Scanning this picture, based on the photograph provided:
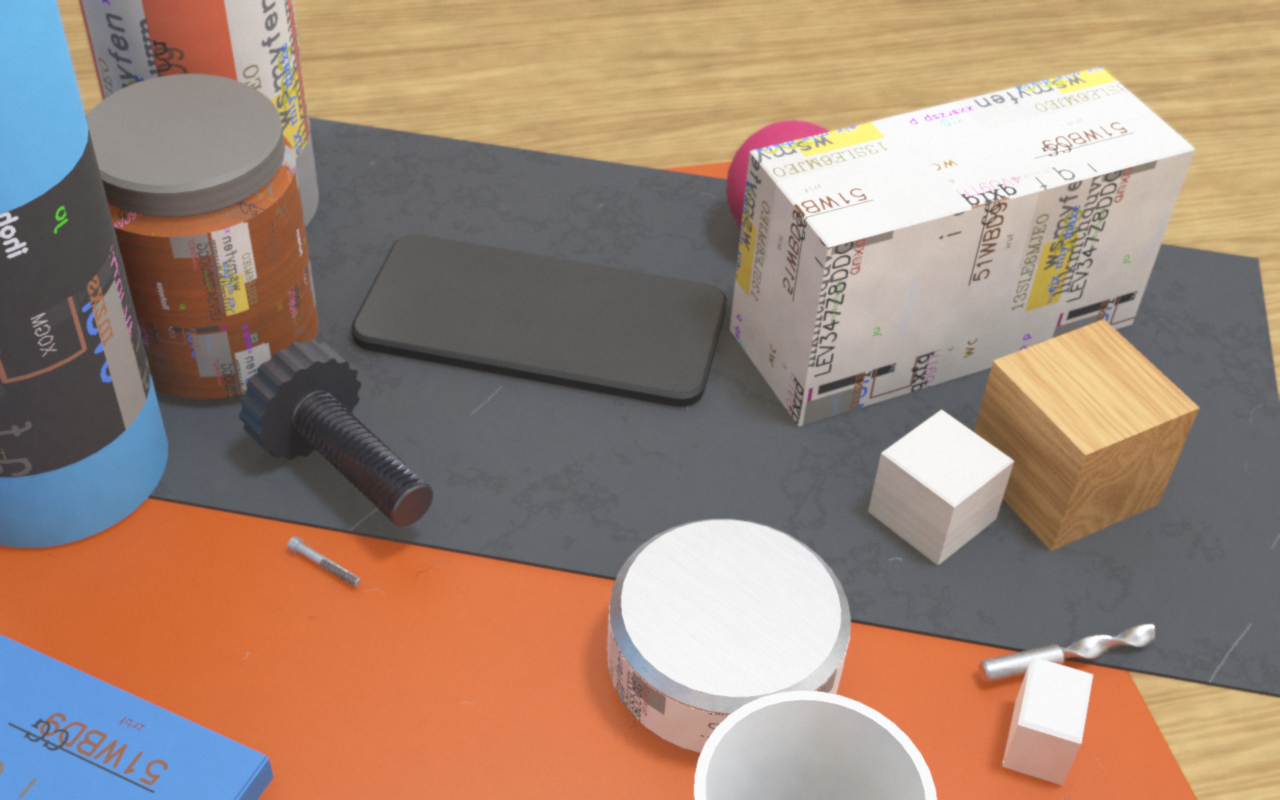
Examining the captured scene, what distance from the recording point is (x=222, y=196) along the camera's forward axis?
582 millimetres

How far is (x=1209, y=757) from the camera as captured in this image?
130.8cm

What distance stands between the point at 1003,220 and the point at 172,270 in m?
0.325

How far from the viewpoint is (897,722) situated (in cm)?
55.6

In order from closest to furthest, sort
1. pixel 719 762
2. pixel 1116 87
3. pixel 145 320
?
pixel 719 762 → pixel 145 320 → pixel 1116 87

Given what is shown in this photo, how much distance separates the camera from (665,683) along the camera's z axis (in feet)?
1.710

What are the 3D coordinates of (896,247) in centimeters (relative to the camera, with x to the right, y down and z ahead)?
(9.9, -5.9, 60.2)

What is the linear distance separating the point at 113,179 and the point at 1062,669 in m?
0.385

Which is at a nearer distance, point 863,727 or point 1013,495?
point 863,727

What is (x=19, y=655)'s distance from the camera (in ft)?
1.787

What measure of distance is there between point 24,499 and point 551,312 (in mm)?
232

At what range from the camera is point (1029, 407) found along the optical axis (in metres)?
0.595

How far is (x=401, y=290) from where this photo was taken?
2.274 ft

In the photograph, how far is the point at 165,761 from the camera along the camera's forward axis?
518 millimetres

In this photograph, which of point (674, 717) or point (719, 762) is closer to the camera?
point (719, 762)

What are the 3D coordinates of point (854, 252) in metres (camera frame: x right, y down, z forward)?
(0.082, -0.056, 0.594)

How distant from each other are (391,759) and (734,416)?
0.690 ft
